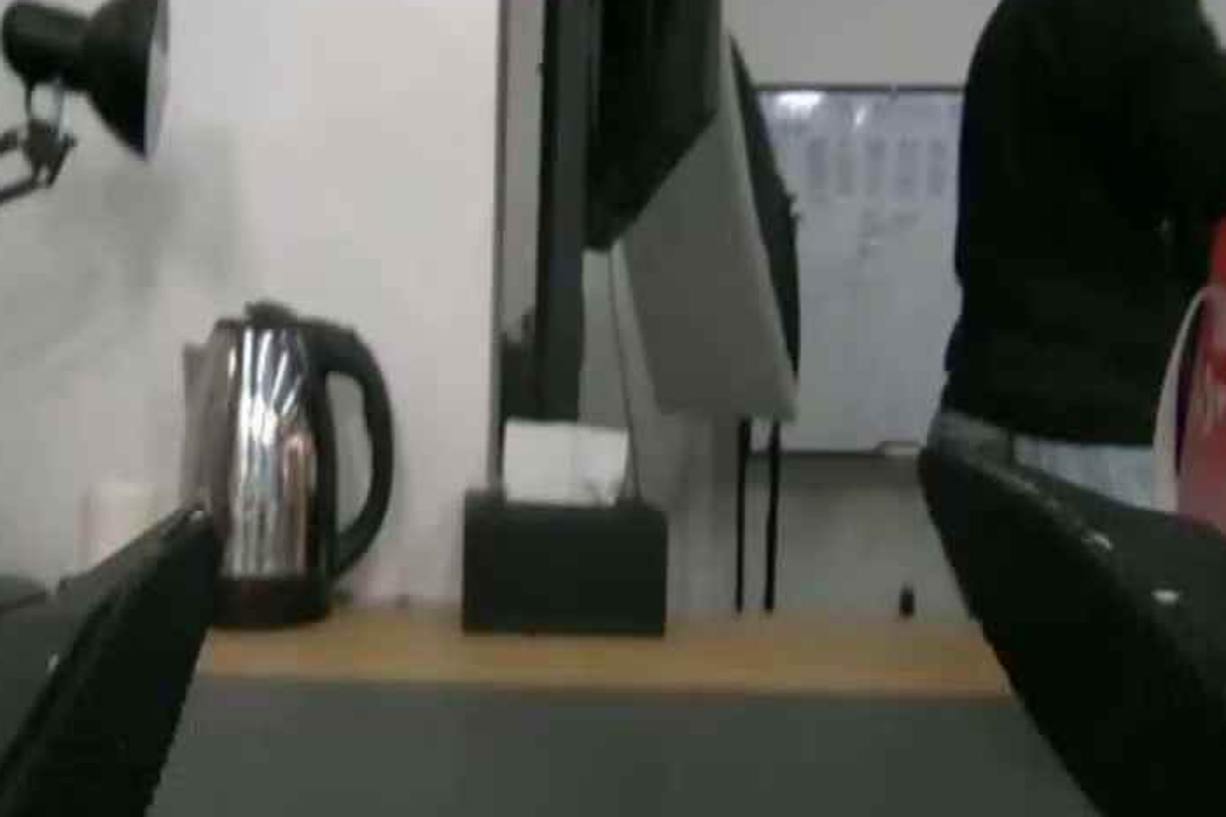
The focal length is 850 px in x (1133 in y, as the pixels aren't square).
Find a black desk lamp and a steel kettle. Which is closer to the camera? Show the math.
Black desk lamp: at (105, 56), depth: about 70.3 cm
Steel kettle: at (263, 424), depth: about 77.9 cm
Depths: 70.3 < 77.9
Answer: black desk lamp
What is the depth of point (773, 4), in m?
2.916
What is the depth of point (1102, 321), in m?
1.195
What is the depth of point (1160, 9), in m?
1.113
